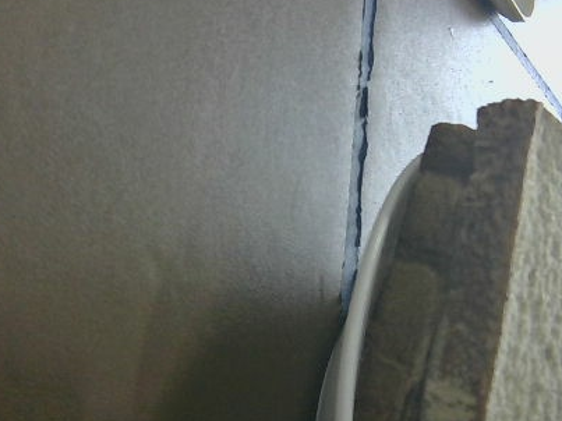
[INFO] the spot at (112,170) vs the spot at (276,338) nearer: the spot at (112,170)
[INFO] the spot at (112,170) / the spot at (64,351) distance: 1.5 inches
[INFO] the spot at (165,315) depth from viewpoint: 6.0 inches
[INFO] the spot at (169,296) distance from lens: 6.0 inches
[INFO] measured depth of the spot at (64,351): 5.1 inches
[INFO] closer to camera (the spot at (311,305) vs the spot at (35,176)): the spot at (35,176)
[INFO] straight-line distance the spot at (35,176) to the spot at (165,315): 1.8 inches
